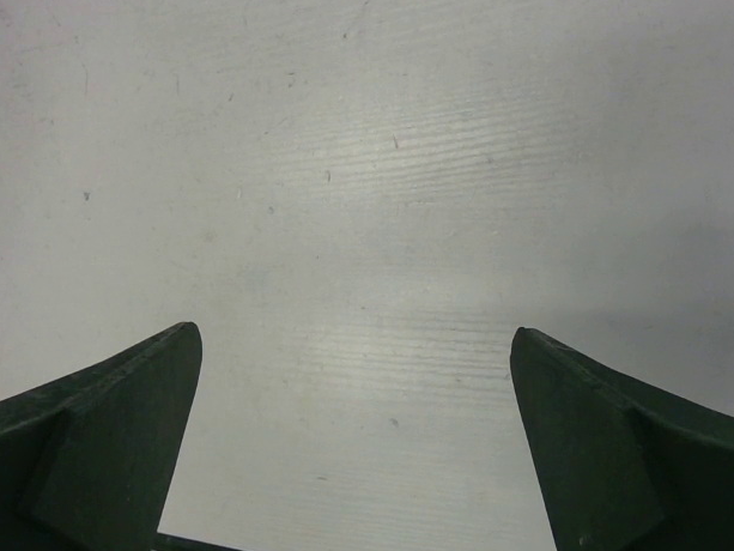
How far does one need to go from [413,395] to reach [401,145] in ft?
0.405

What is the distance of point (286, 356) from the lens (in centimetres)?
28.3

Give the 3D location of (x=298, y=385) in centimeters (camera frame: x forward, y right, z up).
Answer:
(28.3, -3.7, -6.0)

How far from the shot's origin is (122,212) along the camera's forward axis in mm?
308

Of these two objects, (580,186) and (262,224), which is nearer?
(580,186)

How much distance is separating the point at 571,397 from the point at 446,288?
14.4 centimetres

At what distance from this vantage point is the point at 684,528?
7.0 centimetres

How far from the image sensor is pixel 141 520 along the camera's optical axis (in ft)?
0.361

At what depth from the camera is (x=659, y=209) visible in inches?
8.47

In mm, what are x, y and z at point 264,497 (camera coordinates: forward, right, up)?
(299, -59, -128)

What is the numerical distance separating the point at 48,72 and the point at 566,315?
1.076 feet

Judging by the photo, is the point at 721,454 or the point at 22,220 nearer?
the point at 721,454

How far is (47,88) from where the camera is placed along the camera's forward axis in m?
0.315

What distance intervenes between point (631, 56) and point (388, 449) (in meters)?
0.213

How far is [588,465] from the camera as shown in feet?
0.328

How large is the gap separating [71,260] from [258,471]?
0.578 ft

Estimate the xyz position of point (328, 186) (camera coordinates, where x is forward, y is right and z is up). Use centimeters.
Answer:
(26.3, -1.9, 4.5)

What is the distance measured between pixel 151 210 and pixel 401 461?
19.9cm

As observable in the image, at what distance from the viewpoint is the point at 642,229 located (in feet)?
0.716

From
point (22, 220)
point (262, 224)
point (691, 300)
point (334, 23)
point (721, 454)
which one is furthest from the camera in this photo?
point (22, 220)

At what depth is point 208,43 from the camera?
0.275 m

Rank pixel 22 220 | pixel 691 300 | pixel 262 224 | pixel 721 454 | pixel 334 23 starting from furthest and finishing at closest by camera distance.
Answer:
pixel 22 220 > pixel 262 224 > pixel 334 23 > pixel 691 300 > pixel 721 454

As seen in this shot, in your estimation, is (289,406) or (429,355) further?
(289,406)
